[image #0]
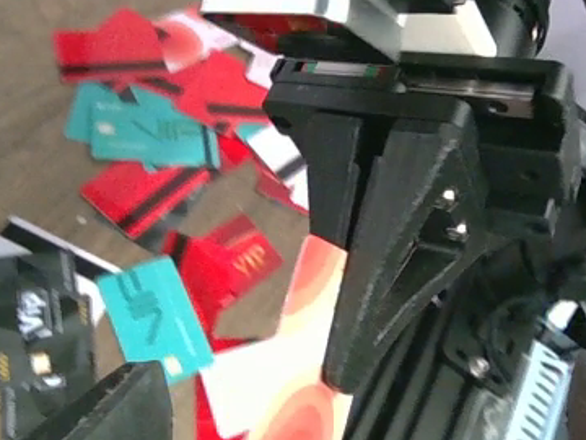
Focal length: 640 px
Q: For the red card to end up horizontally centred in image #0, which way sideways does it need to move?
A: right
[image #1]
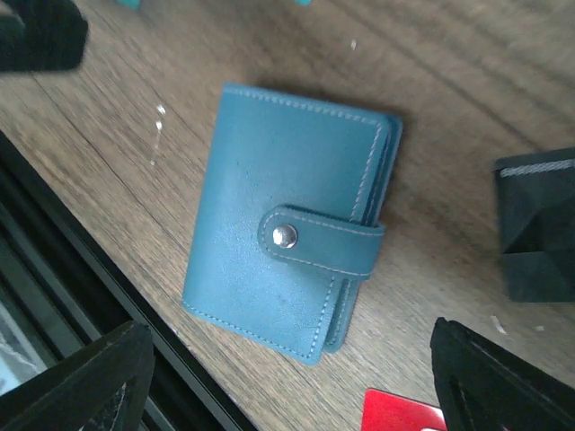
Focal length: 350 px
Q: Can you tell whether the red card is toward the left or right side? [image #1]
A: right
